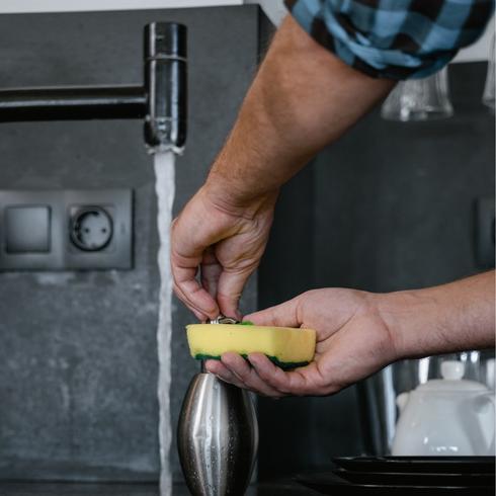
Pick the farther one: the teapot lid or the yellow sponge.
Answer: the teapot lid
